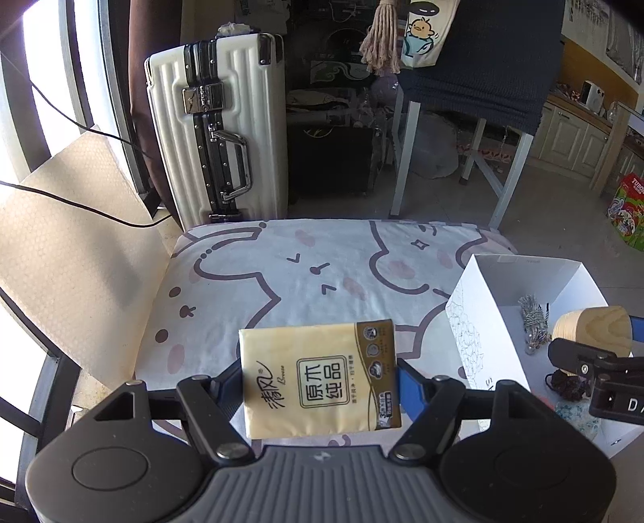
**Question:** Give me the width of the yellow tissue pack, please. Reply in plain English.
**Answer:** 67 millimeters or so.

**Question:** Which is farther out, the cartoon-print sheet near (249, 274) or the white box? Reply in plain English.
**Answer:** I'd go with the cartoon-print sheet.

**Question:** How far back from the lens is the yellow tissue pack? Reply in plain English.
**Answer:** Roughly 125 millimeters from the viewpoint.

